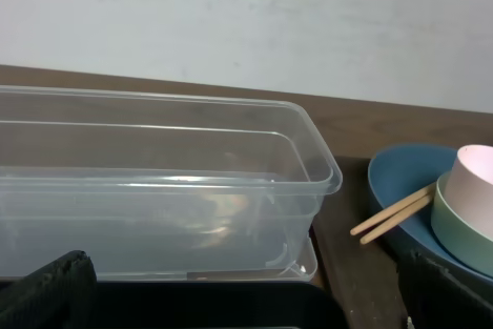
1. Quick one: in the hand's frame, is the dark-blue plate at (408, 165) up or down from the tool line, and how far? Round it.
down: 13 centimetres
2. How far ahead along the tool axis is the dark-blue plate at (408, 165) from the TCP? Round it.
~28 centimetres
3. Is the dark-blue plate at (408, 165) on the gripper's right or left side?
right
